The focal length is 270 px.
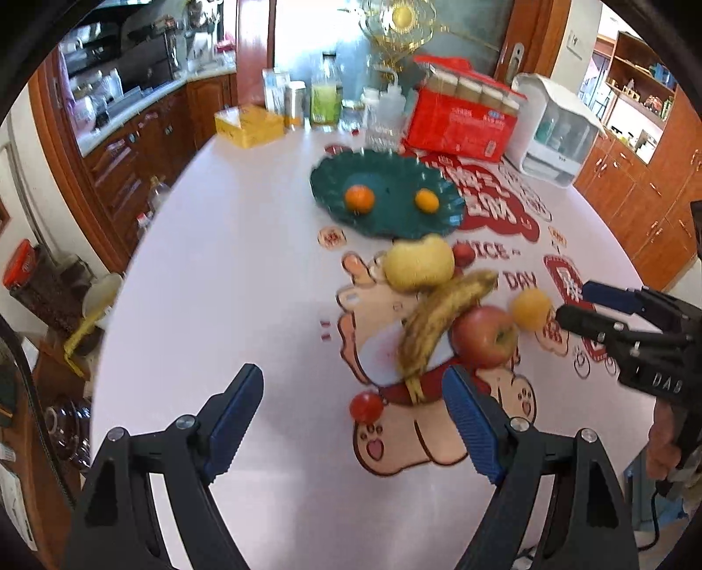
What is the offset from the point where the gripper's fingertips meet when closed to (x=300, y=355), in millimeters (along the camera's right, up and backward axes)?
(-46, -20, -116)

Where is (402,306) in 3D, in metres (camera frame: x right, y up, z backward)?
(0.057, -0.010, -0.289)

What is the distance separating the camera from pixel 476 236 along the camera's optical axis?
0.380 metres

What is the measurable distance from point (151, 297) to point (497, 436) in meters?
0.345

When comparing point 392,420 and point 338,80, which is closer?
point 392,420

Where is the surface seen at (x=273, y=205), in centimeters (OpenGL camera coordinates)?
(-10.9, 13.3, -36.6)

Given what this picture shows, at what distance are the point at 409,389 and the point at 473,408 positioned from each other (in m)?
0.147

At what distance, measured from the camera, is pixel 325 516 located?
0.547ft

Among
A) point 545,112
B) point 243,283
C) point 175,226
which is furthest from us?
point 545,112

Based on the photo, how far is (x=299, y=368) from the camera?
239 millimetres

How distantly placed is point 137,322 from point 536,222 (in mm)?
684

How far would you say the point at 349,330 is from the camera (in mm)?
267

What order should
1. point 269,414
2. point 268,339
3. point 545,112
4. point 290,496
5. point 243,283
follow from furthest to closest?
1. point 545,112
2. point 243,283
3. point 268,339
4. point 269,414
5. point 290,496

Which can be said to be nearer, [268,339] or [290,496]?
[290,496]

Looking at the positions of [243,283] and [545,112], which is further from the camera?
[545,112]

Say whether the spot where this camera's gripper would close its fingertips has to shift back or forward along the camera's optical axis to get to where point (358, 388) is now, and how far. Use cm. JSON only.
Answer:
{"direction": "forward", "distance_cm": 10.4}

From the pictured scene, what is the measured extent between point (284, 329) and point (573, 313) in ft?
0.810

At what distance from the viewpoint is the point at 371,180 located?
414 mm

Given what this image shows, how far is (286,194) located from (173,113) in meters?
1.736

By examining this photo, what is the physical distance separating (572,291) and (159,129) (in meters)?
2.001

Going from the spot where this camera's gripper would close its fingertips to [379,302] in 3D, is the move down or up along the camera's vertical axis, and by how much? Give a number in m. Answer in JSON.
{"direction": "up", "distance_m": 0.029}

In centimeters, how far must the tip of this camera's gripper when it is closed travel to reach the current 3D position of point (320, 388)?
11.4

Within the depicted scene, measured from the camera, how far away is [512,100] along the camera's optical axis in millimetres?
434

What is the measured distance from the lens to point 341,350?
0.834ft

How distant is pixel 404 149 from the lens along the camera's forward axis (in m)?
0.528

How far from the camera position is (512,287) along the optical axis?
328 millimetres

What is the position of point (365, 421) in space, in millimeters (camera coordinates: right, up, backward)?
(13, -100, -201)
